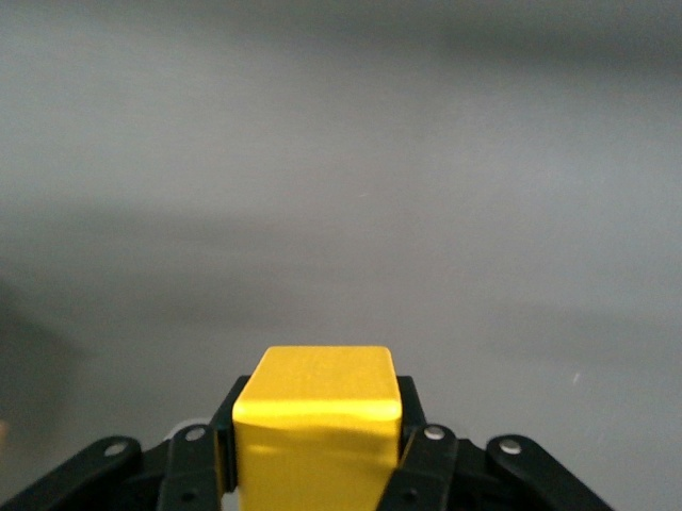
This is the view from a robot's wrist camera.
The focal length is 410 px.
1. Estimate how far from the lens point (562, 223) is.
406 millimeters
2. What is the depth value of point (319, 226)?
422 millimeters
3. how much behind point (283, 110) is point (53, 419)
115 millimeters
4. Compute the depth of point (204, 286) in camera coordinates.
448 millimeters
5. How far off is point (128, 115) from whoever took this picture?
403 millimeters
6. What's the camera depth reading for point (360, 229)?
420 millimeters
